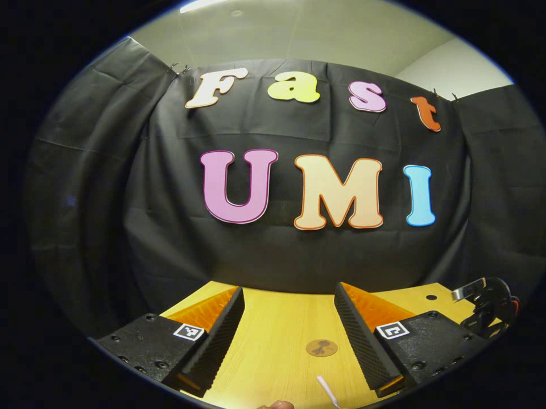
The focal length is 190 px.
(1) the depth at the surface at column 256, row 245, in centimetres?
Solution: around 67.3 centimetres
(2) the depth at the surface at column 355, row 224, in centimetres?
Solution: around 61.4 centimetres
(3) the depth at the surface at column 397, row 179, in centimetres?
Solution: around 58.5 centimetres
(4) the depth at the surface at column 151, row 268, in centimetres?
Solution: around 62.6 centimetres
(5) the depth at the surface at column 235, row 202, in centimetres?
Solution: around 67.6 centimetres
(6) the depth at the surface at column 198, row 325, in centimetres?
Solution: around 7.6 centimetres
